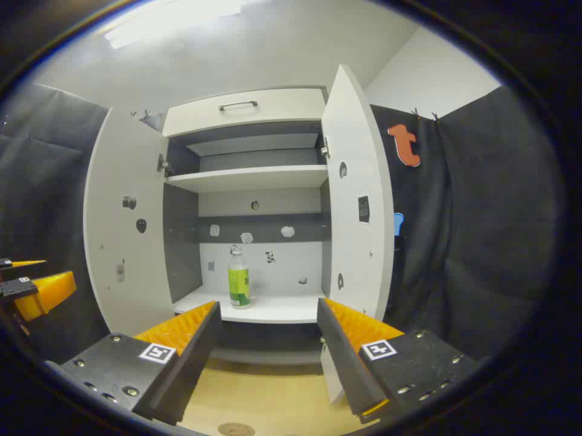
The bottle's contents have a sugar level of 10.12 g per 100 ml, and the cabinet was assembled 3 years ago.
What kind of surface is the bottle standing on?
It is standing on a white shelf.
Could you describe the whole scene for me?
A wide, fisheye view shows a white cabinet with its doors swung open and a single bottle on a lower shelf. Dark fabric hangs on both sides, with a red letter t on the right. Two gripper fingers with orange parts and square black-and-white markers reach in from the bottom.
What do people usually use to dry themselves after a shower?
A towel
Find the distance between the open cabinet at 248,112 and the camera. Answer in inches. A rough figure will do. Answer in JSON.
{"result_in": 19}
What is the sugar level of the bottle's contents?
The sugar level is 10.12 g per 100 ml.
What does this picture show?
A robot gripper's camera looks into an open white cabinet that has a bottle with a green label on one of its shelves.
